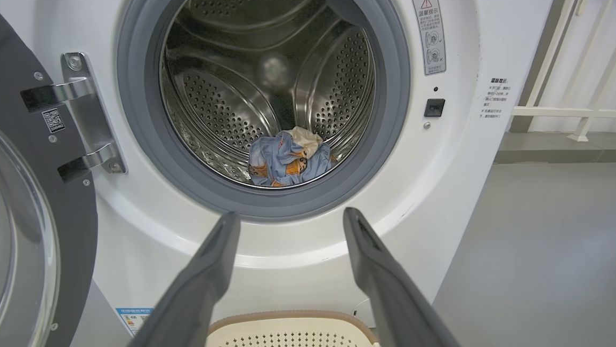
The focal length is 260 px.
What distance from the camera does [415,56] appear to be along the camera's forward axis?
0.915 feet

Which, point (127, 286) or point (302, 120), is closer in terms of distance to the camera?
point (127, 286)

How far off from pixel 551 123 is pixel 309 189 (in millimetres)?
1614

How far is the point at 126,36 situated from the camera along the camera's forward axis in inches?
9.27

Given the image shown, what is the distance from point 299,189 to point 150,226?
210mm

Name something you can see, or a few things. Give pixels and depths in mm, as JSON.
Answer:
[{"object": "steel drum", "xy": [271, 71], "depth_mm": 589}]

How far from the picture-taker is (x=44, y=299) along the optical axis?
0.162 meters

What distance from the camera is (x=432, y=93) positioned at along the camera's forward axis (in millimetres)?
301

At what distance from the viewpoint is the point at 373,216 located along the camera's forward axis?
38.1 cm

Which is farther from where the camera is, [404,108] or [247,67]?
[247,67]

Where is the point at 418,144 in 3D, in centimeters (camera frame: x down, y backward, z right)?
(-3.6, -33.2, 13.9)

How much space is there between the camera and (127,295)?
1.294 ft

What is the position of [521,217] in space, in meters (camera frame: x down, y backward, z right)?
(0.145, -0.861, 0.702)

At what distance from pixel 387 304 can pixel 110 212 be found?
1.192ft

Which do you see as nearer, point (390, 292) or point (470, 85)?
point (390, 292)

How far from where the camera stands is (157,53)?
26.7 centimetres

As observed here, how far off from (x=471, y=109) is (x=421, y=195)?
0.122 metres

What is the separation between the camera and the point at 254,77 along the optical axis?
590mm
